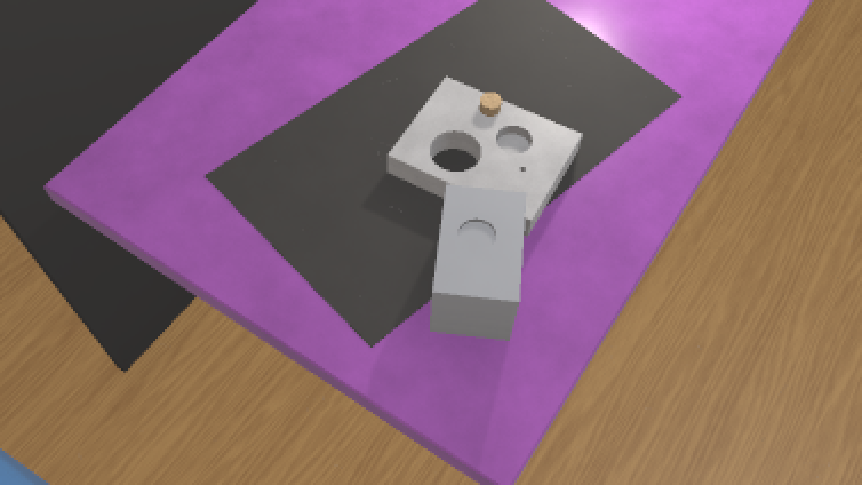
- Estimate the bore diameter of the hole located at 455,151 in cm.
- 5.4 centimeters.
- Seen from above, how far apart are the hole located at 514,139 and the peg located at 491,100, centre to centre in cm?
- 4.8 centimeters.
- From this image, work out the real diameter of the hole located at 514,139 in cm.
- 3.8 centimeters.
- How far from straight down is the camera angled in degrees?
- 33 deg.
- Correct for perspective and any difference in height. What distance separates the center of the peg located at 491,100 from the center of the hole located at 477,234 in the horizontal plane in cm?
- 19.4 centimeters.
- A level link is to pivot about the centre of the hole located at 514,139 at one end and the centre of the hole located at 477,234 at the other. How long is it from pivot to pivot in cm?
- 15.7 centimeters.
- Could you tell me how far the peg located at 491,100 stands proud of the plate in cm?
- 1.3 centimeters.
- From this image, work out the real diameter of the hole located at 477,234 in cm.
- 3.5 centimeters.
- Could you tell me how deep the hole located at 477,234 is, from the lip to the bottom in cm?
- 0.4 centimeters.
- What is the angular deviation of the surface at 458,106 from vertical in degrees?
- 90 deg.
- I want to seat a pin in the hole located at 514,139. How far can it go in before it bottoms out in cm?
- 1.3 centimeters.
